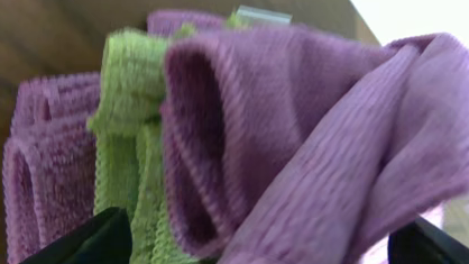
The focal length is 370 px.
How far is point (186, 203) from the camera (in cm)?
10.1
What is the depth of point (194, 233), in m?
0.102
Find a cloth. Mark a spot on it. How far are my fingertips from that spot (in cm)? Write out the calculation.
Where the fingertips would meet: at (252, 226), depth ≈ 9.5 cm
Cloth: at (47, 165), depth ≈ 10.2 cm
Forward = object depth − fingertip depth = 10.2 − 9.5 = 0.7 cm
Right of the fingertips ≈ -5.8 cm
Down from the fingertips ≈ -1.4 cm
Distance = √(forward² + right² + down²) = √(0.7² + (-5.8)² + (-1.4)²) = 6.0 cm
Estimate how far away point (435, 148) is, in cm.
8.3
